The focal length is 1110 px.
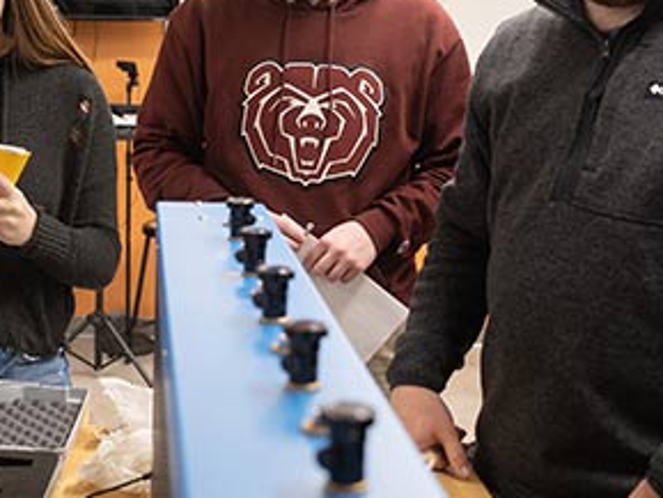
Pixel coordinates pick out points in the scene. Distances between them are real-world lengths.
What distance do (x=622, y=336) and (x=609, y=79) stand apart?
12.0 inches

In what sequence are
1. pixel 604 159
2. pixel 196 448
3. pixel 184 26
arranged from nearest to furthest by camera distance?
pixel 196 448, pixel 604 159, pixel 184 26

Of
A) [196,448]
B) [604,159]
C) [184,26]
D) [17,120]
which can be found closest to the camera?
[196,448]

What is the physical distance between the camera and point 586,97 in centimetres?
139

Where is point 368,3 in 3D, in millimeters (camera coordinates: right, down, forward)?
(64, -435, 1964)

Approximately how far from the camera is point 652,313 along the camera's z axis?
1.33 m

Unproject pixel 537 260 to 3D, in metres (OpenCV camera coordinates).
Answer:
(0.25, 0.01, 1.41)

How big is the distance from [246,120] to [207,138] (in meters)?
0.09

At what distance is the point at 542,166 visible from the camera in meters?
1.42

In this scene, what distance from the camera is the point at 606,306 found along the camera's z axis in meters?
1.35

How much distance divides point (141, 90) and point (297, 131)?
3210 millimetres

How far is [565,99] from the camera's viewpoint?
4.65 feet

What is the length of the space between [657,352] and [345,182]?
0.71 meters

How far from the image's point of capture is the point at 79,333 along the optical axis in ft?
15.2

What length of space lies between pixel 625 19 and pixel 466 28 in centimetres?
382

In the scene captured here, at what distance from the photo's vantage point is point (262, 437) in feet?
2.11

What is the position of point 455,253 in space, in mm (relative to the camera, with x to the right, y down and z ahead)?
(178, 5, 1663)

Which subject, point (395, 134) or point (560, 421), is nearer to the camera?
point (560, 421)

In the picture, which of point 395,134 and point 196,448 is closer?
point 196,448

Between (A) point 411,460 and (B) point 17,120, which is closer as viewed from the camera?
(A) point 411,460

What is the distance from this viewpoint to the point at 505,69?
1.52 meters

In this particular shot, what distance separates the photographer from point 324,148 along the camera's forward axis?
1919 mm

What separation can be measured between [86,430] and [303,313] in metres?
0.77
